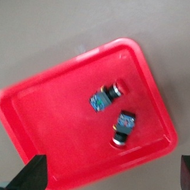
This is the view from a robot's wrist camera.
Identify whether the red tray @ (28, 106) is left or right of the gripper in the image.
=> Left.
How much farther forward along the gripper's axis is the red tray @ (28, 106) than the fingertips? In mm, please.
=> 332 millimetres.
